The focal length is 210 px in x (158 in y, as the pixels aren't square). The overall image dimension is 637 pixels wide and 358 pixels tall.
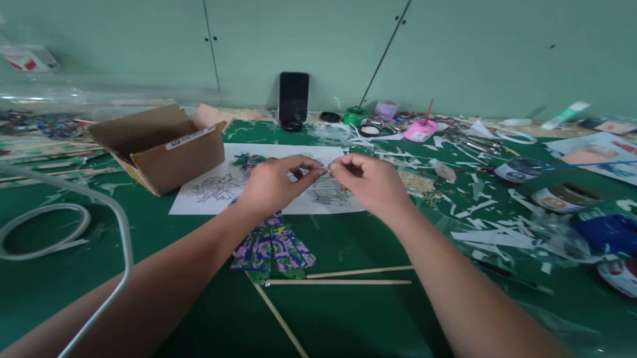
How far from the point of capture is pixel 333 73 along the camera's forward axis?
1.675ft

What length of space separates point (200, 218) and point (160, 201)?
76mm

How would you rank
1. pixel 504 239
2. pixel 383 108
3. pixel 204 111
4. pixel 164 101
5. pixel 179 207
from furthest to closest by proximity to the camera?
pixel 383 108, pixel 164 101, pixel 504 239, pixel 204 111, pixel 179 207

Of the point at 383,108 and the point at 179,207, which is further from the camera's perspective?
the point at 383,108

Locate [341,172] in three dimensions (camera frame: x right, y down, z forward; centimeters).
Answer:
(2.6, -1.1, 26.5)

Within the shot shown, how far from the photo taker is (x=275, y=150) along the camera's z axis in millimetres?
419

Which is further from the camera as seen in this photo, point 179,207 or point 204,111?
point 204,111

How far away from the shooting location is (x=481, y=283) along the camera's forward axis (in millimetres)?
225

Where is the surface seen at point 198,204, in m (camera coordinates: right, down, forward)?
(-0.178, 0.050, 0.295)

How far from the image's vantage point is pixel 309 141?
0.473 meters

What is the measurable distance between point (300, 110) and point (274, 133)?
11.6 centimetres

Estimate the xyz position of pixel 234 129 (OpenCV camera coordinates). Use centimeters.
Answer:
(-19.3, -15.1, 45.5)

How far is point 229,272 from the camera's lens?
239mm

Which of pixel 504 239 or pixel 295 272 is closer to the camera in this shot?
pixel 295 272

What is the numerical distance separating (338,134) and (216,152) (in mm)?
302

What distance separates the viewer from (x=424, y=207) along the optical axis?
0.385 meters

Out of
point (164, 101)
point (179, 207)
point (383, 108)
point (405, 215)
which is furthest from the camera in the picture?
point (383, 108)

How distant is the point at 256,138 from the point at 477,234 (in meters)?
0.434

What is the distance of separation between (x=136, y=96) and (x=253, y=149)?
1.289 feet

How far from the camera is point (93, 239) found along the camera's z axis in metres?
0.231

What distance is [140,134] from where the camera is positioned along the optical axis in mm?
261

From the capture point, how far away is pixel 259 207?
242 mm

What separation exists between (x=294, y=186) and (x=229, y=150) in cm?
21.1
